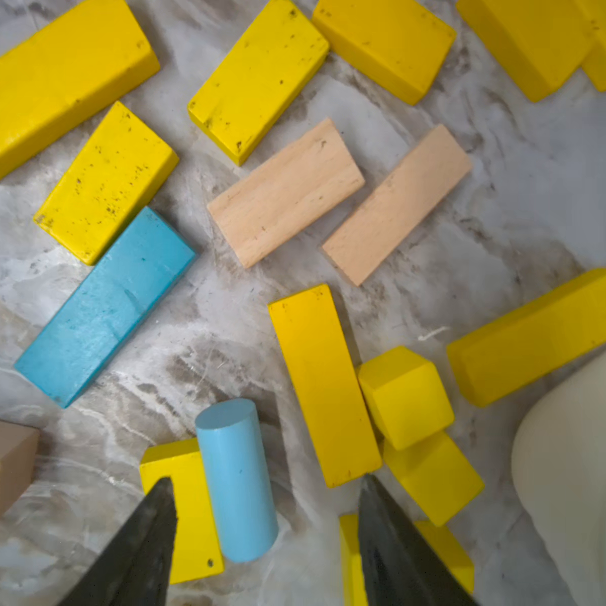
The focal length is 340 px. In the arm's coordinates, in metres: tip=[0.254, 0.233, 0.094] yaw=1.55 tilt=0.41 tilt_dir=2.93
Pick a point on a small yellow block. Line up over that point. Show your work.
Small yellow block: pixel (192, 524)
Where the gripper would land: (259, 408)
Error right in the picture ≈ -0.031 m
Error up in the picture ≈ -0.054 m
Picture right, in the arm's axes = (cos(yaw), sin(yaw)) = (cos(1.55), sin(1.55)) = (0.021, 1.000)
Picture up, in the arm's axes = (-sin(yaw), cos(yaw)) = (-1.000, 0.021)
Move = error right × picture right + error up × picture up = -0.031 × (0.021, 1.000) + (-0.054) × (-1.000, 0.021) = (0.053, -0.032) m
Target = tip + move = (0.254, 0.233) + (0.053, -0.032) = (0.307, 0.201) m
Distance to move = √(0.053² + (-0.032)²) = 0.062 m
Lined up to begin with (within 0.02 m)? 0.062 ≥ 0.02, so no
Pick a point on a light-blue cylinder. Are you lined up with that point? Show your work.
Light-blue cylinder: pixel (236, 477)
Where the gripper would land: (259, 408)
Error right in the picture ≈ -0.010 m
Error up in the picture ≈ -0.024 m
Picture right, in the arm's axes = (cos(yaw), sin(yaw)) = (cos(1.55), sin(1.55)) = (0.021, 1.000)
Picture up, in the arm's axes = (-sin(yaw), cos(yaw)) = (-1.000, 0.021)
Move = error right × picture right + error up × picture up = -0.010 × (0.021, 1.000) + (-0.024) × (-1.000, 0.021) = (0.024, -0.011) m
Target = tip + move = (0.254, 0.233) + (0.024, -0.011) = (0.278, 0.222) m
Distance to move = √(0.024² + (-0.011)²) = 0.026 m
Lined up (within 0.02 m)? 0.026 ≥ 0.02, so no
